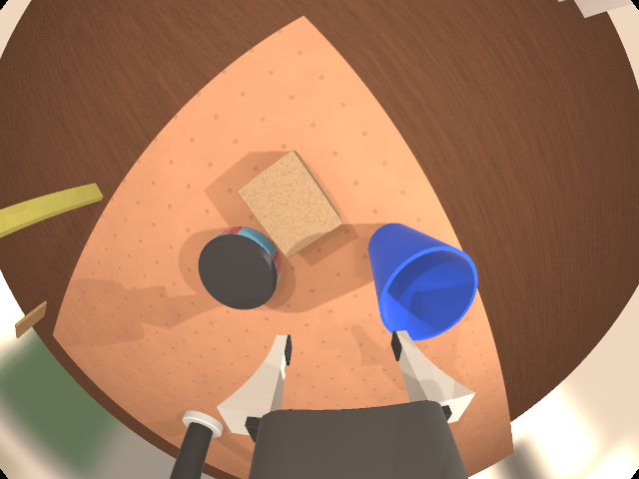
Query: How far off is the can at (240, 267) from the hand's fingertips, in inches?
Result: 5.0 inches
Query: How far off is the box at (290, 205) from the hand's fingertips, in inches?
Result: 4.5 inches
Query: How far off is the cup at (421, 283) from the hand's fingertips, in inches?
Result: 4.6 inches
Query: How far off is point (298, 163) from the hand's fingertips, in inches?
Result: 5.4 inches
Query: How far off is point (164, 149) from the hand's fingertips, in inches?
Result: 10.2 inches
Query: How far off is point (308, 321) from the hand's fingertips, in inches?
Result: 5.9 inches
